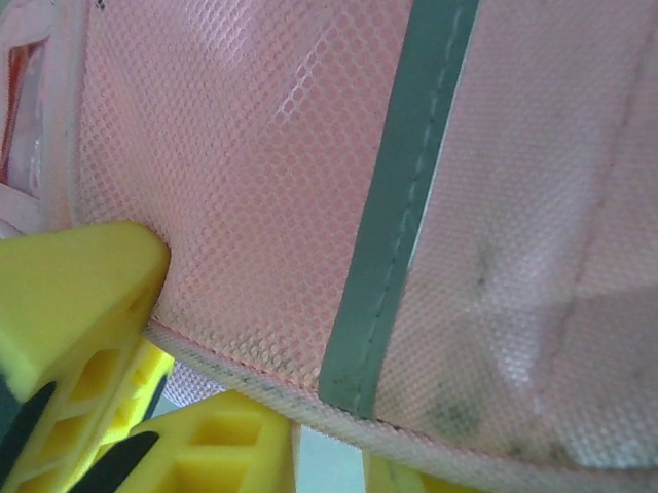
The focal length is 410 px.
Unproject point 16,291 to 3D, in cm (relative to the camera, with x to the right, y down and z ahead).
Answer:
(-5.7, 0.8, 7.3)

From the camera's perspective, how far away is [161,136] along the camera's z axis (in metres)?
0.09

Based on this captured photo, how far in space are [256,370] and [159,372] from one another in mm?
35

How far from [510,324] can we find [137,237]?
0.258ft

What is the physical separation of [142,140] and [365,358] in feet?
0.23

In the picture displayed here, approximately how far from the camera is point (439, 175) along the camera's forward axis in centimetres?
7.0

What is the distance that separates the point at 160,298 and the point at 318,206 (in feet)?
0.14

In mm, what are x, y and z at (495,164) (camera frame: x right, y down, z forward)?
(27, -13, 65)

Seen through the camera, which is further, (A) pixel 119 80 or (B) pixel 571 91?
(A) pixel 119 80

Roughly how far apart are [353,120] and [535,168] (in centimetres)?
3.3

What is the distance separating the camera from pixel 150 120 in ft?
0.30

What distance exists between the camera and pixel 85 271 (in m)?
0.08

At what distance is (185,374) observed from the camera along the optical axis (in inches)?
3.98

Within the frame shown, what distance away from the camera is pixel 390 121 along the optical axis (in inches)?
2.90

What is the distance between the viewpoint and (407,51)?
71 millimetres

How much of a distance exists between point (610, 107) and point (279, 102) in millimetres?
55

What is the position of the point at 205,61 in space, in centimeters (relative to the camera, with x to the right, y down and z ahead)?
(-2.6, -3.9, 8.5)

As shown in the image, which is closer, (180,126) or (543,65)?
(543,65)

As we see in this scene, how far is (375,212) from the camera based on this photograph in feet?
0.24

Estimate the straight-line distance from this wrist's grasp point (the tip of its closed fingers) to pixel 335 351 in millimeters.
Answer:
26

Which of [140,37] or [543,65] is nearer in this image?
[543,65]

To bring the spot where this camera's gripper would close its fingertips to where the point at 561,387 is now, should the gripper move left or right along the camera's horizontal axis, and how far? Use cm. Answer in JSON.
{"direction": "right", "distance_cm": 3.3}

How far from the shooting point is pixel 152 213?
95mm

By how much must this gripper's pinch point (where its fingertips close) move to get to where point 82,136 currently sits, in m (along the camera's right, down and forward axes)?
(-0.064, -0.062, 0.008)
